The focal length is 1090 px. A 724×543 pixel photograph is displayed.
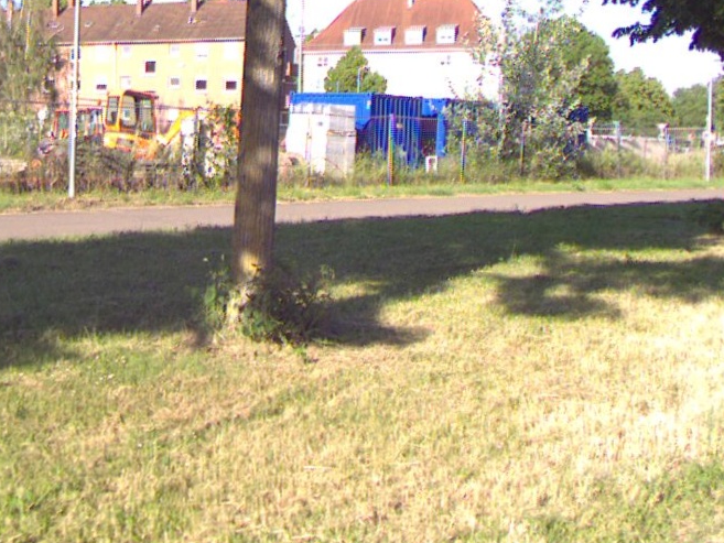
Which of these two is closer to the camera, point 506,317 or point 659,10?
point 506,317

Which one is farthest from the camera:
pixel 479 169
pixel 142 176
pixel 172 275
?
pixel 479 169

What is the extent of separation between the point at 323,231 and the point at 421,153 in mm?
19074

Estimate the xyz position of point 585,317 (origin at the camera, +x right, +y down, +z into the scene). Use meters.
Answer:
(1.62, 0.32, 9.11)

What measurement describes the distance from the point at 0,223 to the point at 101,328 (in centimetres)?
727

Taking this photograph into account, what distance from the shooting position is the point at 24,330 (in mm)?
7788

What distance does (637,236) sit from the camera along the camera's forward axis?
15.1 m

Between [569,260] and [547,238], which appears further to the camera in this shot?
[547,238]

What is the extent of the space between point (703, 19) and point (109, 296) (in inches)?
367

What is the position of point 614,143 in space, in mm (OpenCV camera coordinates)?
(9064, -4719, 44445)

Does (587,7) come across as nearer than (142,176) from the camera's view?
No

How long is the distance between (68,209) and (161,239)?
5.30 m

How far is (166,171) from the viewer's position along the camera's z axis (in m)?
22.8

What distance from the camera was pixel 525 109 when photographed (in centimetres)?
3652

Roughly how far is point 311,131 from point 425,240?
16.4 metres

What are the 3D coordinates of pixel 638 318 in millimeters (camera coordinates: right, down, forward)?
(1982, 309, 9075)

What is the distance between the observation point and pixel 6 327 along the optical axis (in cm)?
774

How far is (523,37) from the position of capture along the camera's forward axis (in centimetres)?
3596

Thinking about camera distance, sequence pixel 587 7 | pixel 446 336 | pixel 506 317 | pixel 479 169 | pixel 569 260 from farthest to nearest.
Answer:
pixel 587 7, pixel 479 169, pixel 569 260, pixel 506 317, pixel 446 336

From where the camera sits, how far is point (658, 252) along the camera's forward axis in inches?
528

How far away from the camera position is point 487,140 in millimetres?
33454

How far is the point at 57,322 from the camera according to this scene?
8.12m

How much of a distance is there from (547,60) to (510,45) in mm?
3756
